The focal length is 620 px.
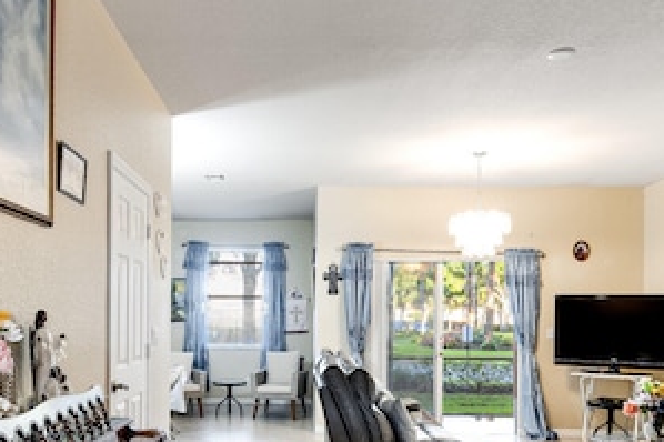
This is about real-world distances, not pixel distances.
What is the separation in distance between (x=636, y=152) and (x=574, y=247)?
167 centimetres

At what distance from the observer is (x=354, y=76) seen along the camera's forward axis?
3.96m

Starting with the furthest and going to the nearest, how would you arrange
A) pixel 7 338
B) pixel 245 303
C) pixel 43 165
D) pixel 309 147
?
1. pixel 245 303
2. pixel 309 147
3. pixel 43 165
4. pixel 7 338

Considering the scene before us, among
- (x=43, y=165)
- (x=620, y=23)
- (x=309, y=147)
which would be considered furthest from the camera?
(x=309, y=147)

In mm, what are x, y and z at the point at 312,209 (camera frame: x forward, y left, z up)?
(8530, 310, 107)

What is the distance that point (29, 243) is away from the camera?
6.80ft

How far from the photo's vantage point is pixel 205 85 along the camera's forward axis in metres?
3.97

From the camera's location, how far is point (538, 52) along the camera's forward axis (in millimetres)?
3695

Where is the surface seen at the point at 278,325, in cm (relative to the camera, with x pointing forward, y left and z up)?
(887, 80, -154)

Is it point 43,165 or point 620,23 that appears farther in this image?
point 620,23

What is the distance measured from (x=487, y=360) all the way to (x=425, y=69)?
4.36 meters

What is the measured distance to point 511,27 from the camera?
11.1 feet

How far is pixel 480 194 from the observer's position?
7.25 m

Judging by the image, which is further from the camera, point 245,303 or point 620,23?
point 245,303

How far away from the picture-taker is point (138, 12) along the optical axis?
3059 millimetres

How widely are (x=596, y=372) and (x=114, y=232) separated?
5.57 metres

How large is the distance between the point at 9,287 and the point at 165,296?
2395mm

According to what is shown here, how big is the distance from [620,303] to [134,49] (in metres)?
5.51

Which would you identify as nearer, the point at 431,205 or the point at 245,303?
the point at 431,205

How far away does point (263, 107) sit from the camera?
4457 millimetres

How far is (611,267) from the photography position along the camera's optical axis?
7.27m

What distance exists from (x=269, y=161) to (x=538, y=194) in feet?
10.6

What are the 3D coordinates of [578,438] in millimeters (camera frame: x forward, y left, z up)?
(6705, -2626, -2371)
